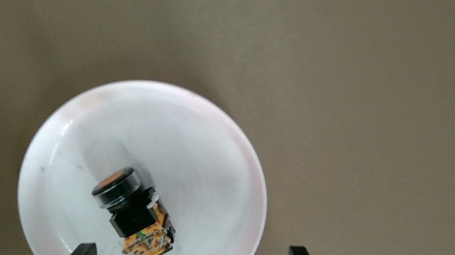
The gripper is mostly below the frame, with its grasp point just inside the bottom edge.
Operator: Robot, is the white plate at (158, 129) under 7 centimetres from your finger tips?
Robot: No.
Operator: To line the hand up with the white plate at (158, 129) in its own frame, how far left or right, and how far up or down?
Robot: Left: 3.3 centimetres and up: 5.4 centimetres.
